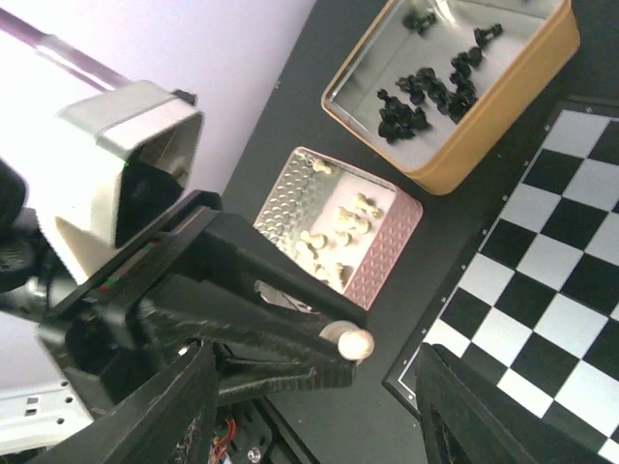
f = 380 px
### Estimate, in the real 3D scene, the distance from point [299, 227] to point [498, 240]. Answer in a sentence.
It comes to 25 cm.

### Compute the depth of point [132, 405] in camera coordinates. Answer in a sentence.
The depth is 6 cm.

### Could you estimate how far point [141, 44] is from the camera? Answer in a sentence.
The camera is 56 cm from point [141, 44].

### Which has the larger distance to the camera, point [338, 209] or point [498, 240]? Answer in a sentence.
I think point [338, 209].

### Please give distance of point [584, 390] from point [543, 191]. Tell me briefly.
Estimated: 14 cm.

